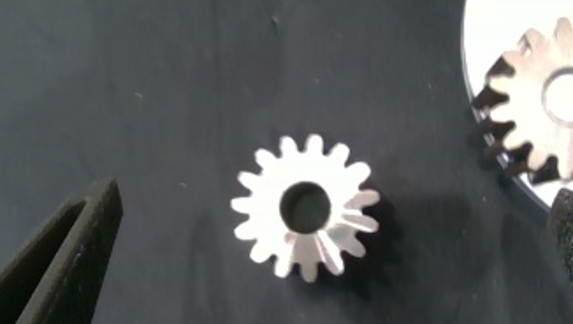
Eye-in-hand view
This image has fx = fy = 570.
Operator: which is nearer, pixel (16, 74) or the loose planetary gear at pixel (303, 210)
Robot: That would be the loose planetary gear at pixel (303, 210).
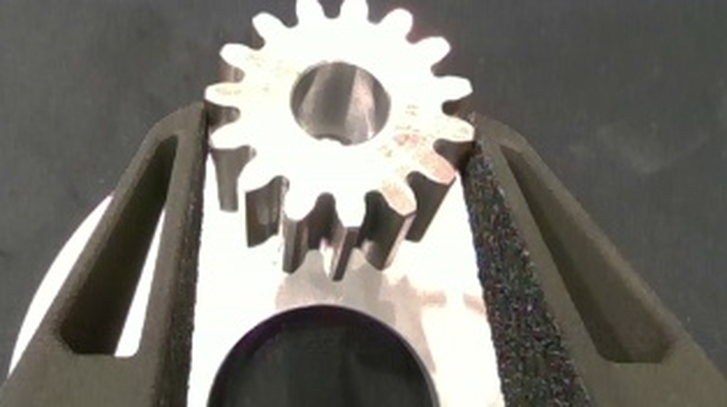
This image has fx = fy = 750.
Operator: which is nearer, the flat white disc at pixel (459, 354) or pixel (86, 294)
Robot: That would be pixel (86, 294).
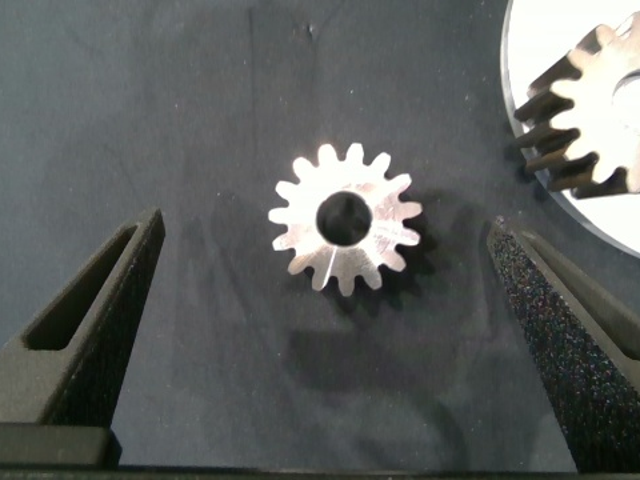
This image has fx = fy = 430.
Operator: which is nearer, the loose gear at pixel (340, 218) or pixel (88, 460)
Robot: That would be pixel (88, 460).
